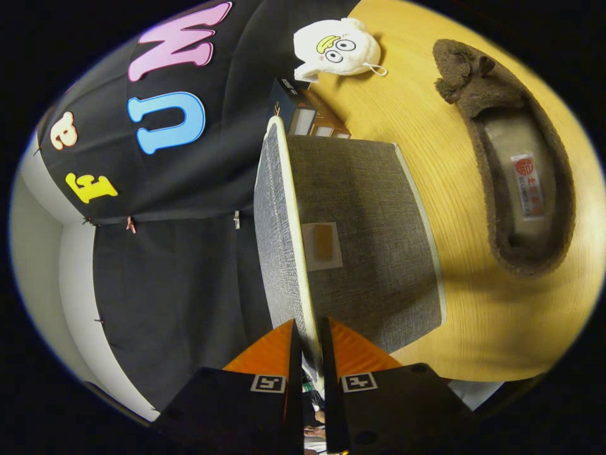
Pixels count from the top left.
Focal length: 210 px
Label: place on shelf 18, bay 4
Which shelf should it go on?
It should go on shelf 18.
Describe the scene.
A gripper with orange parts is at a grey fabric box on a light wooden table. A brown fuzzy slipper-like item and a white plush with a cartoon face lie nearby. Behind them, a black cloth hangs with colourful letters on it.
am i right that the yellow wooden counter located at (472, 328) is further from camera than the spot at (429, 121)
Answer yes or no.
no
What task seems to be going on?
Handling the grey fabric box, perhaps its lid
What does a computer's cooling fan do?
It moves air to carry heat away from the computer's parts.
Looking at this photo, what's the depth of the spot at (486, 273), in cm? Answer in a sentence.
I'd say 14.4 cm.
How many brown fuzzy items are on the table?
There is one brown fuzzy item on the table.
